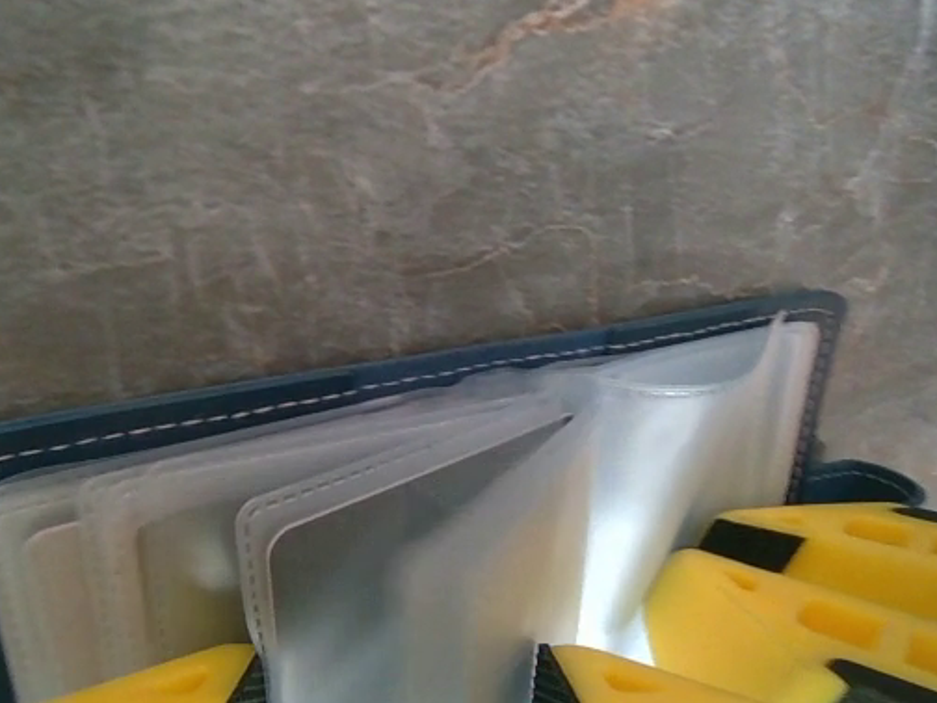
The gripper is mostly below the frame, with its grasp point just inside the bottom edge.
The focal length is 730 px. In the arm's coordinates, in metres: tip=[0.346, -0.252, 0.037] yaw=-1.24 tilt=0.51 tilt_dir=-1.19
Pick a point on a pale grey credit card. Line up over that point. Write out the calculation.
Pale grey credit card: pixel (404, 571)
Where the gripper would land: (373, 637)
Error right in the image ≈ 0.006 m
Error up in the image ≈ 0.008 m
Image right, in the arm's axes = (cos(yaw), sin(yaw)) = (cos(-1.24), sin(-1.24)) = (0.325, -0.946)
Image up, in the arm's axes = (-sin(yaw), cos(yaw)) = (0.946, 0.325)
Move = error right · image right + error up · image up = 0.006 · (0.325, -0.946) + 0.008 · (0.946, 0.325) = (0.010, -0.003) m
Target = tip + move = (0.346, -0.252) + (0.010, -0.003) = (0.356, -0.255) m
Length of the move = √(0.010² + (-0.003)²) = 0.010 m
Already lined up (within 0.02 m)? 0.010 < 0.02, so yes
